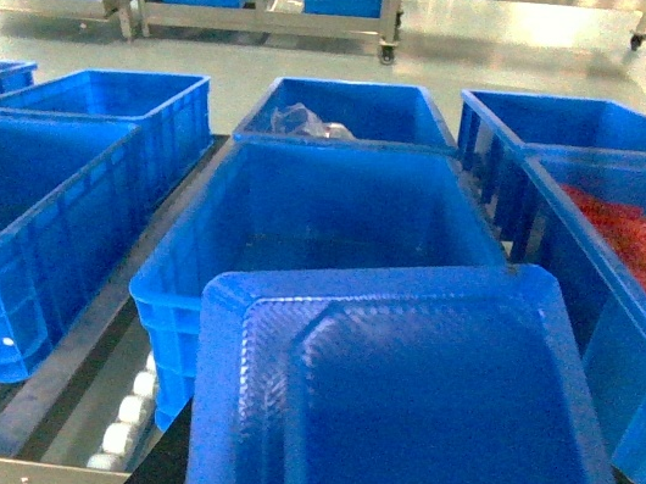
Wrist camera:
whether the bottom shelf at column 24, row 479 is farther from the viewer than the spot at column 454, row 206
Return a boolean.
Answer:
False
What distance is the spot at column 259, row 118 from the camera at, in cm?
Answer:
~90.2 cm
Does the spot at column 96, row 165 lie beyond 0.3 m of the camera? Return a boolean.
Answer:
True
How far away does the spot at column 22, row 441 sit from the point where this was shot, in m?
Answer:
~0.424 m
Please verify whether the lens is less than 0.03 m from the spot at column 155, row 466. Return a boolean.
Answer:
False
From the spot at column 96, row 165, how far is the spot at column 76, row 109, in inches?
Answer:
~24.7 in
